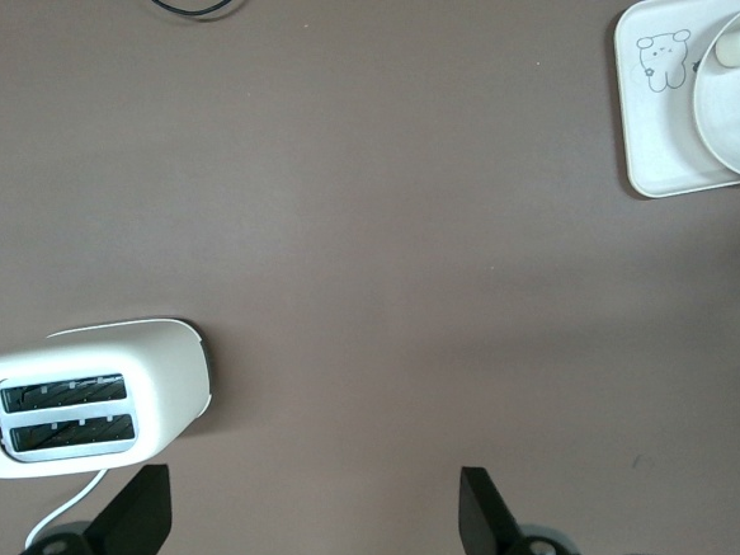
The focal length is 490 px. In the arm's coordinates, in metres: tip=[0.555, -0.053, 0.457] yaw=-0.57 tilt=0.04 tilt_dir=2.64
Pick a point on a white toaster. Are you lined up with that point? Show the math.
White toaster: pixel (76, 413)
Where the gripper would land: (353, 325)
Offset right in the picture: about -0.287 m
Offset up in the picture: about -0.070 m
Picture right, in the arm's axes = (cos(yaw), sin(yaw)) = (cos(-0.57), sin(-0.57)) = (0.842, -0.540)
Picture up, in the arm's axes = (-sin(yaw), cos(yaw)) = (0.540, 0.842)
Move = offset right * picture right + offset up * picture up = -0.287 * (0.842, -0.540) + (-0.070) * (0.540, 0.842) = (-0.279, 0.096) m
Goal = tip + move = (0.555, -0.053) + (-0.279, 0.096) = (0.276, 0.043) m
Distance to move = sqrt((-0.279)^2 + 0.096^2) = 0.295 m
Lined up (within 0.02 m)? 0.295 >= 0.02, so no
